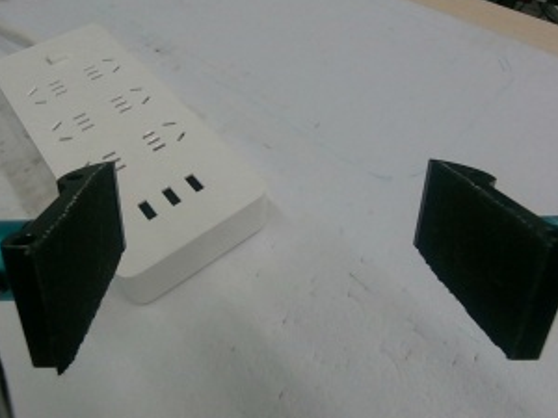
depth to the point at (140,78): 256 millimetres
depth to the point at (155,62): 318 millimetres
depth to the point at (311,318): 196 millimetres
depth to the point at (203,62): 318 millimetres
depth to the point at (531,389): 183 millimetres
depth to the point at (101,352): 180 millimetres
